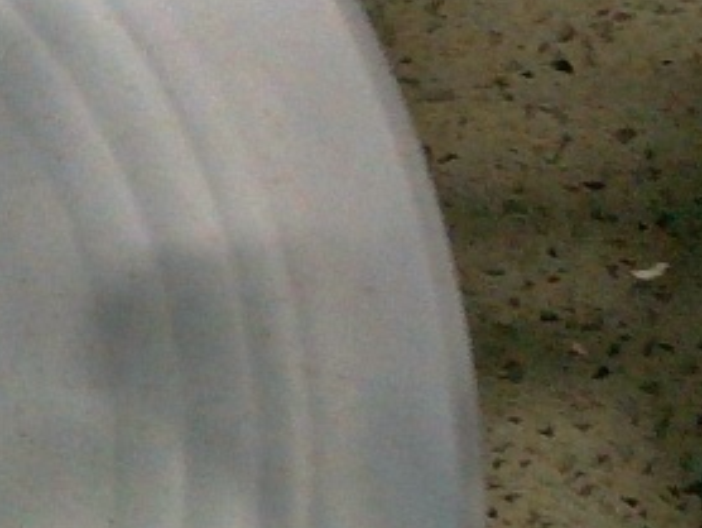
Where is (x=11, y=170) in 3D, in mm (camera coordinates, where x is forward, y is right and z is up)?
(111, -39, 11)

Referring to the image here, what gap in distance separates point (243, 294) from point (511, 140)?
3.8 centimetres

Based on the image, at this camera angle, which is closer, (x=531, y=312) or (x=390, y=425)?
(x=390, y=425)

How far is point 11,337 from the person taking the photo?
112mm

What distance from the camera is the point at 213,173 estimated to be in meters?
0.105

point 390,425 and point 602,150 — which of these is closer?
point 390,425

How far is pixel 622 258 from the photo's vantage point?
12.3 cm

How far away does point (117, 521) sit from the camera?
0.114m

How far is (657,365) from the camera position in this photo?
0.123 meters

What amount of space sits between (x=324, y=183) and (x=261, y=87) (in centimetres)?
1.2

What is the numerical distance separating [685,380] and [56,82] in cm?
8.0

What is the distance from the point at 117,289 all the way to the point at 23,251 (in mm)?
12

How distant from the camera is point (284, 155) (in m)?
0.101

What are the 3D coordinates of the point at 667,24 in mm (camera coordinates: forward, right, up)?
(123, 36, 28)

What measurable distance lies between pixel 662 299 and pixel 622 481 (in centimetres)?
2.2

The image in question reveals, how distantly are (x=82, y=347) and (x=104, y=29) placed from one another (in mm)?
36

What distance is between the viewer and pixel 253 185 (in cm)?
10.3

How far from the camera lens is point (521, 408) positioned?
0.402ft

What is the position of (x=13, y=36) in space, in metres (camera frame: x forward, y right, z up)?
(0.109, -0.038, 0.026)

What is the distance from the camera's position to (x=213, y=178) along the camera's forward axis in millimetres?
105
